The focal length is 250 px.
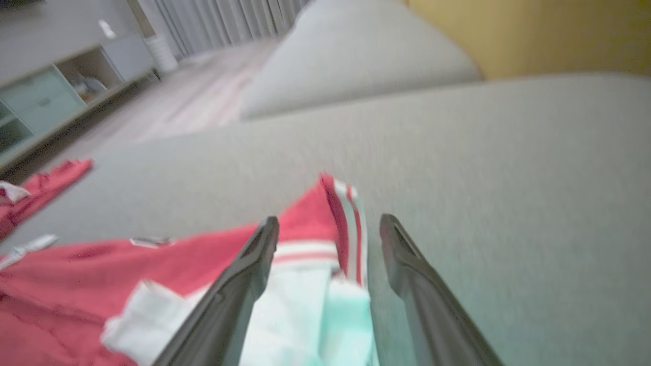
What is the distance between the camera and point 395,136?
0.276 m

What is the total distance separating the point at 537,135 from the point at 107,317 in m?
0.397

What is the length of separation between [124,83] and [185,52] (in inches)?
61.01

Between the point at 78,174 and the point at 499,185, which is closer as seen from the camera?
the point at 499,185

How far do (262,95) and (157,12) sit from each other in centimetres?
384.6

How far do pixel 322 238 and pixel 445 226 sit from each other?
93mm

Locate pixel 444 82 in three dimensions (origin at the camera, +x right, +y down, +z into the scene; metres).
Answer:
(0.240, -0.248, 0.504)

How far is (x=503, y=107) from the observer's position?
28.2cm

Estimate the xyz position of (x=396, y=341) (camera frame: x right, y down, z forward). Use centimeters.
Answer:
(4.1, 8.0, 14.5)

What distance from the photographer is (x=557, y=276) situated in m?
0.148

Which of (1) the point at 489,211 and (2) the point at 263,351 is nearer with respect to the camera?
(2) the point at 263,351

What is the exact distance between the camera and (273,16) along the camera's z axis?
3.074 meters

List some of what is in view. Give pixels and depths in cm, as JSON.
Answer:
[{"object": "garment", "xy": [76, 285], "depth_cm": 19.7}]

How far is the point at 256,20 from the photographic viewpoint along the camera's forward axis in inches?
122.86

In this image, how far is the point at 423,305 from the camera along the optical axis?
0.237 ft

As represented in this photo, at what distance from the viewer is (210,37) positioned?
3264mm

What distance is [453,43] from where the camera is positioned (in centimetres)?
58.2

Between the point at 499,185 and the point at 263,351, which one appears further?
the point at 499,185
